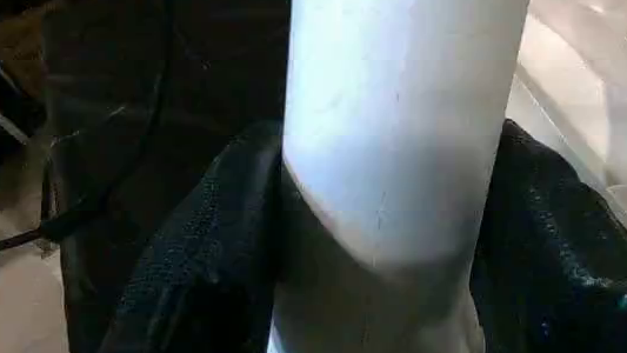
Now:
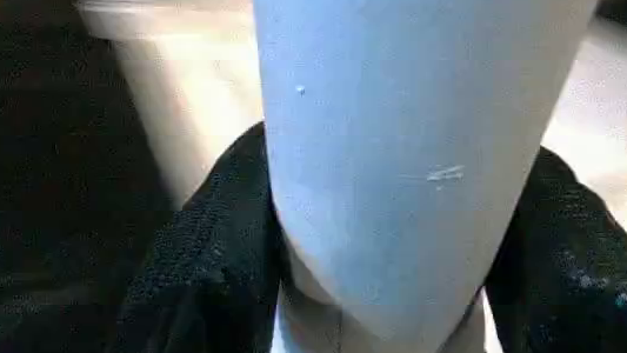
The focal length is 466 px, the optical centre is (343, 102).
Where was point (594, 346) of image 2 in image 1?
on the gripper
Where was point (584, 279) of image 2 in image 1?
on the gripper
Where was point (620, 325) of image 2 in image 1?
on the gripper
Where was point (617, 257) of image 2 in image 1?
on the gripper
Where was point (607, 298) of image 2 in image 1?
on the gripper
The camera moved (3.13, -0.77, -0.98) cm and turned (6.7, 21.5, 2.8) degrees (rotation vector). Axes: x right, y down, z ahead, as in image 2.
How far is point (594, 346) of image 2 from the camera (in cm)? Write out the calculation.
In image 1: it moves with the camera, so can't triangulate
Estimated depth ≈ 6.2 cm
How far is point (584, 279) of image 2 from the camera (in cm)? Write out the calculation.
In image 1: it moves with the camera, so can't triangulate
Estimated depth ≈ 6.2 cm
